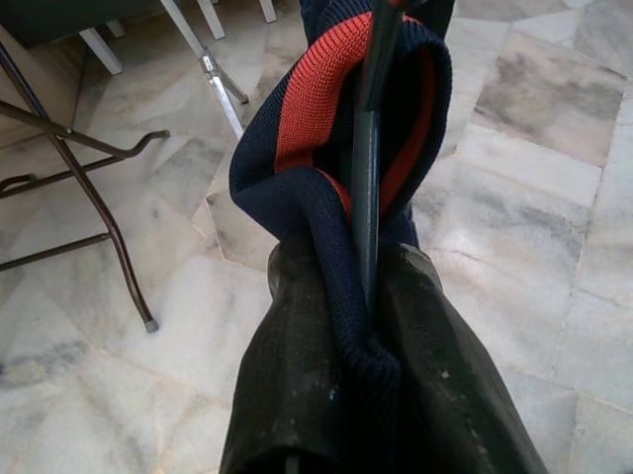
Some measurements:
| depth to the point at [250, 273] | 89.8 centimetres |
| further back: the point at [181, 242] or the point at [205, 434] | The point at [181, 242] |
| more distant: the point at [177, 385] or the point at [386, 32] | The point at [177, 385] |
| the point at [347, 255] depth estimate | 6.7 centimetres |
| viewer distance to the point at [353, 201] | 7.3 centimetres |
